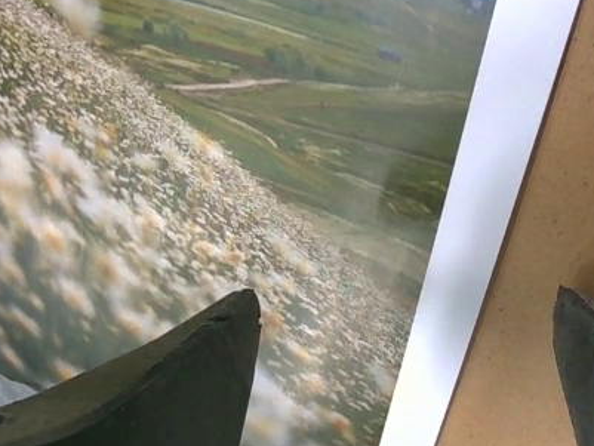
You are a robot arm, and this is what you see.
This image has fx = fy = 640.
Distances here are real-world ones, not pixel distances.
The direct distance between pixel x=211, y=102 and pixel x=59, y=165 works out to 7.5 cm.
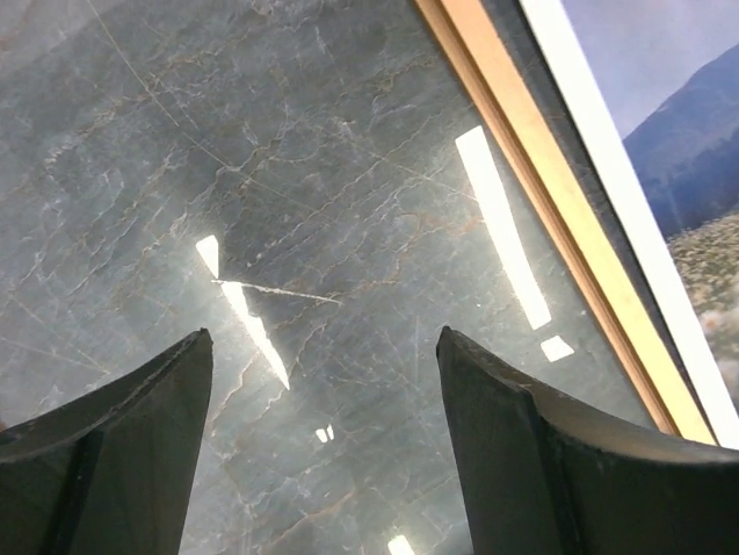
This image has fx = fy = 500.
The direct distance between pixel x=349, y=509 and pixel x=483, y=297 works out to 14.8 cm.
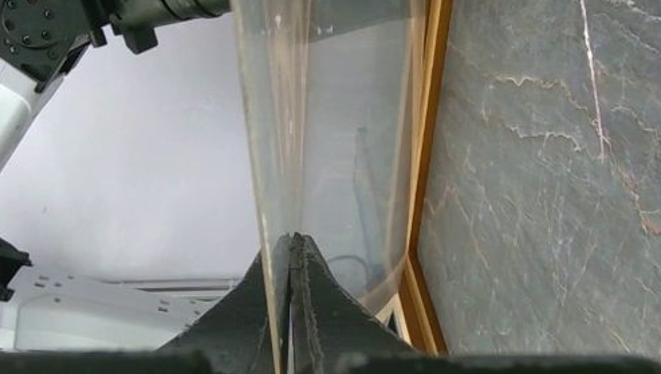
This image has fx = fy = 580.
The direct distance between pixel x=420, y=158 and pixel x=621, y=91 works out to 22.8 cm.
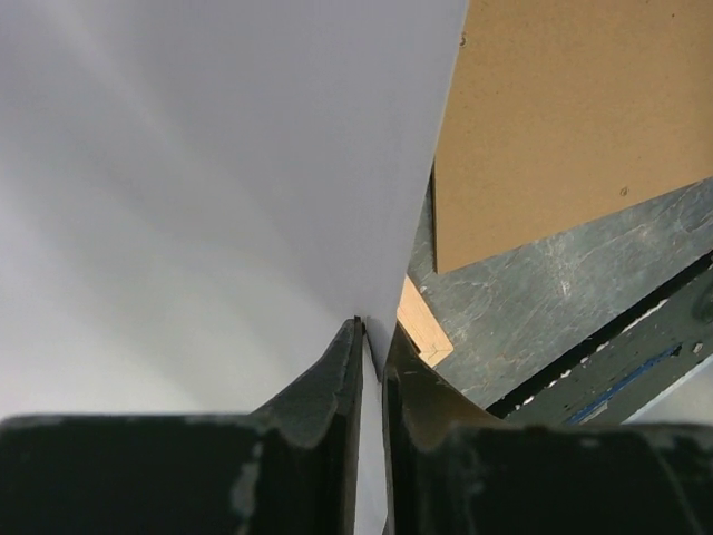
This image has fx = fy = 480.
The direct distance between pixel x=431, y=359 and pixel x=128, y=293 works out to 14.2 cm.
